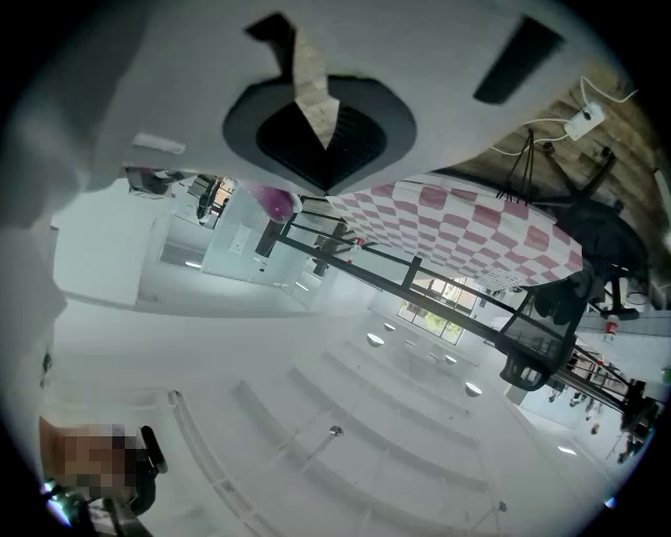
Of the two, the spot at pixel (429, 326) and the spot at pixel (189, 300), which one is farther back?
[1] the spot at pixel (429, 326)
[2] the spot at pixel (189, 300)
[1] the spot at pixel (429, 326)
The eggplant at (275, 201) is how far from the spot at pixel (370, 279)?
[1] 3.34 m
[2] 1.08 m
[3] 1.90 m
[2] 1.08 m
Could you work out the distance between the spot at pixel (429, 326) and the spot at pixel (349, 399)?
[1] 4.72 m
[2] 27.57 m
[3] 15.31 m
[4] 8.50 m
[1] 4.72 m
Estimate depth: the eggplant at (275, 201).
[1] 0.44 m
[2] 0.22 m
[2] 0.22 m
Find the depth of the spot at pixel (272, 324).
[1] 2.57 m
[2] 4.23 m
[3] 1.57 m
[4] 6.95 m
[1] 2.57 m
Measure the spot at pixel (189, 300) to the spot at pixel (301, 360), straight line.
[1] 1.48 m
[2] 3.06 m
[2] 3.06 m
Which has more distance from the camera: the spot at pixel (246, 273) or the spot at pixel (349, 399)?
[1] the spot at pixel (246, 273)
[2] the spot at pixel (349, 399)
[1] the spot at pixel (246, 273)
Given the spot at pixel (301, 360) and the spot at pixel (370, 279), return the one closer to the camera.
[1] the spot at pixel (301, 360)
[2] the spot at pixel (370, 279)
[2] the spot at pixel (370, 279)
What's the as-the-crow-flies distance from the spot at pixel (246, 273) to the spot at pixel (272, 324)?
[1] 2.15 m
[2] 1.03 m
[1] 2.15 m
